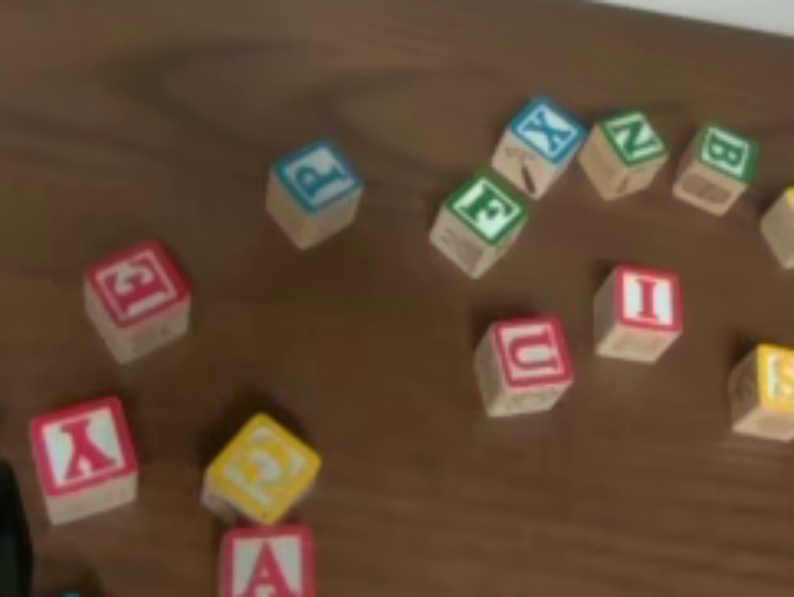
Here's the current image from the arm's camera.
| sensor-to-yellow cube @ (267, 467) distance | 38.3 centimetres |
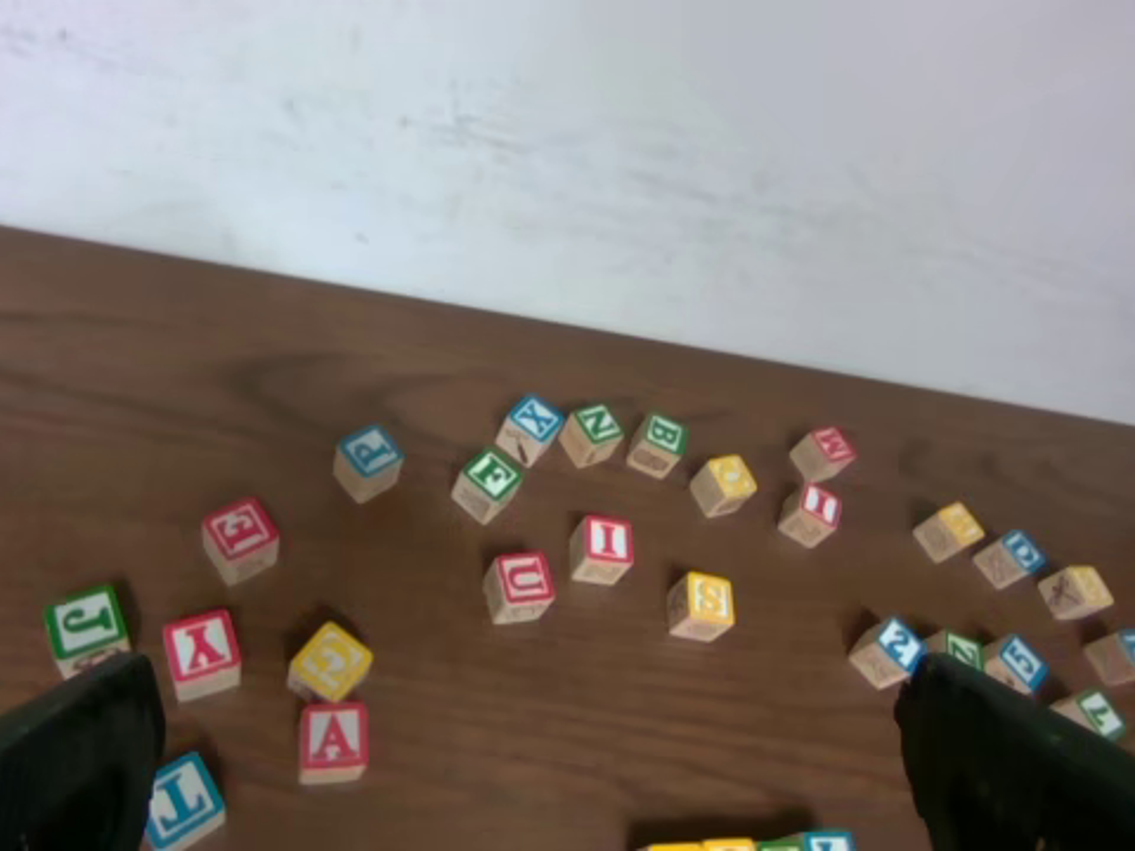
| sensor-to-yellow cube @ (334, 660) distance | 38.2 centimetres |
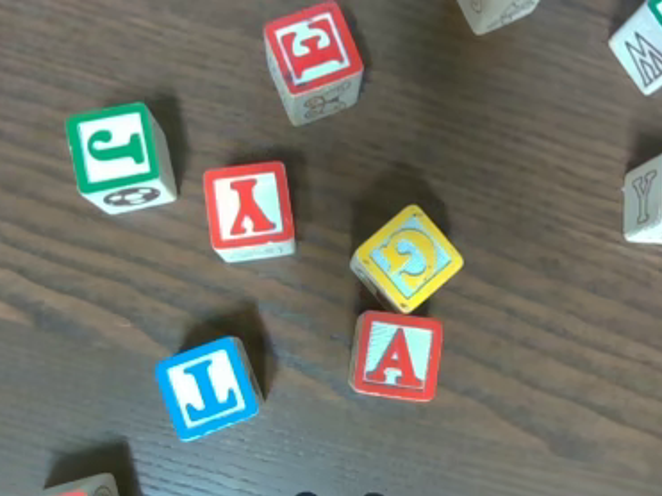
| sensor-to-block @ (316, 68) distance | 21.6 centimetres |
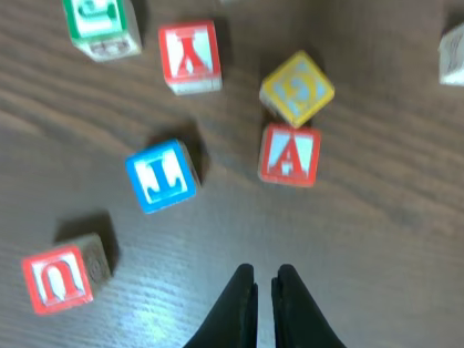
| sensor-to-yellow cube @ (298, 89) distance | 19.7 centimetres |
